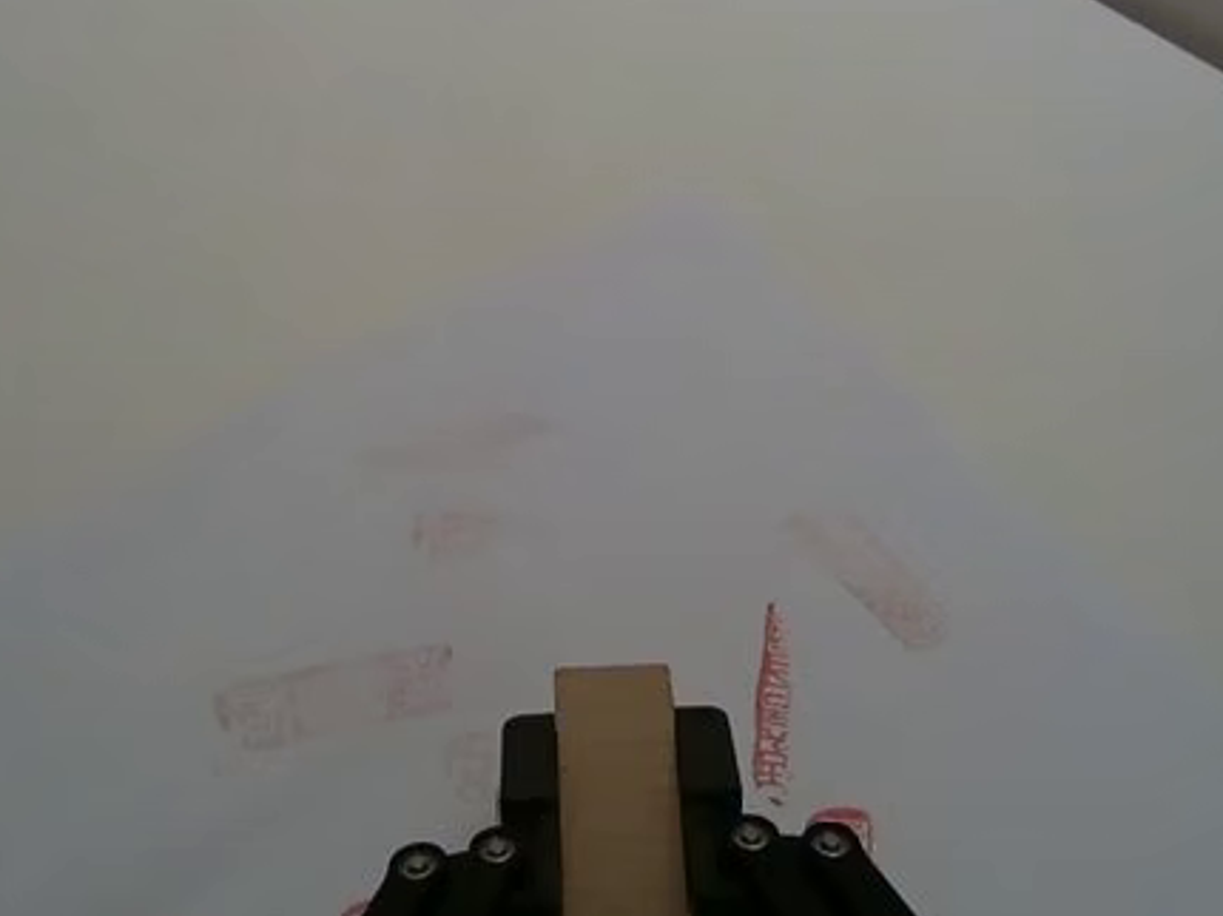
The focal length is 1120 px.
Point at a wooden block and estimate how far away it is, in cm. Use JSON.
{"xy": [618, 715], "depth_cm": 16.2}
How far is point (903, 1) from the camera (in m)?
0.321
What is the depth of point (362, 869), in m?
0.190
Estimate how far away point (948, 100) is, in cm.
29.9
